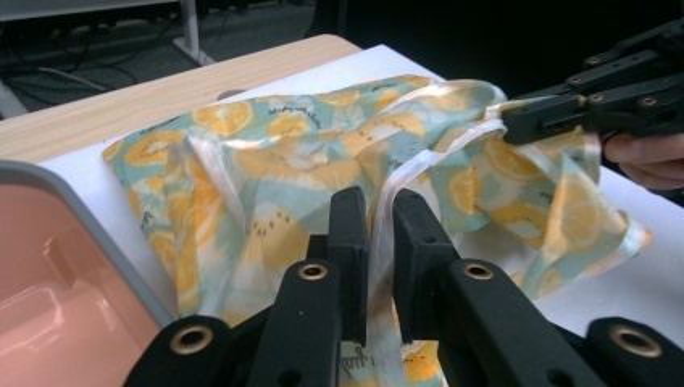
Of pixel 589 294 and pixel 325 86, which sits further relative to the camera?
pixel 325 86

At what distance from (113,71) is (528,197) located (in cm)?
174.3

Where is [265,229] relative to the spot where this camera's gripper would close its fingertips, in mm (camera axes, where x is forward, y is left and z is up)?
(34, 42, -9)

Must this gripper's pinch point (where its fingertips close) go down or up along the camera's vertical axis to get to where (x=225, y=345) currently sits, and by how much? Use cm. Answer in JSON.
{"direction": "down", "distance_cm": 1.8}

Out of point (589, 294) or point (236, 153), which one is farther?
point (589, 294)

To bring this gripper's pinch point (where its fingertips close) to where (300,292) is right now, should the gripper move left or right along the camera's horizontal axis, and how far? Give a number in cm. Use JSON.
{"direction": "left", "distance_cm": 1.8}

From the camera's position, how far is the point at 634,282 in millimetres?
290

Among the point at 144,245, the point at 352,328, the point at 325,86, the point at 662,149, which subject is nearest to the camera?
the point at 352,328

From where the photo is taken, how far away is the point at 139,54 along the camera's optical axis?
62.82 inches

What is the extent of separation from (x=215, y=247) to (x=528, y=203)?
185 mm

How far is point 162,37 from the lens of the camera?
1723 mm

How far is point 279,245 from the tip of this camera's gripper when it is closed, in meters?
0.048

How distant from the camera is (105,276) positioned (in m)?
0.164

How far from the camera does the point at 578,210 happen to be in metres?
0.187

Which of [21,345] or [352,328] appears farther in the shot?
[21,345]

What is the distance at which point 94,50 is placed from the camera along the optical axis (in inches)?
60.97

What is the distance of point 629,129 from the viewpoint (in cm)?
18.6

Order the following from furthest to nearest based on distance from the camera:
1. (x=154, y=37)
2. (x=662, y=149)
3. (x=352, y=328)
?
(x=154, y=37)
(x=662, y=149)
(x=352, y=328)

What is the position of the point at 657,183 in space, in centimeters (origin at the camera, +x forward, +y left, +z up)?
(22.6, -20.7, 0.6)

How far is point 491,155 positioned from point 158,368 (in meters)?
0.207

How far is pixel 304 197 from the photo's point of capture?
151 mm

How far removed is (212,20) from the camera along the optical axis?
75.48 inches

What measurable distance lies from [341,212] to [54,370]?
18.4 cm

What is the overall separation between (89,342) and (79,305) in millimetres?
24

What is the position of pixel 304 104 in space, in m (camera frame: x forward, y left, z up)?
(0.316, 0.033, 0.080)

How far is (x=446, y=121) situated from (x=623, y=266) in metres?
0.237

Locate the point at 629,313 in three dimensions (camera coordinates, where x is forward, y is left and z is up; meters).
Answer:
(0.266, -0.223, -0.093)
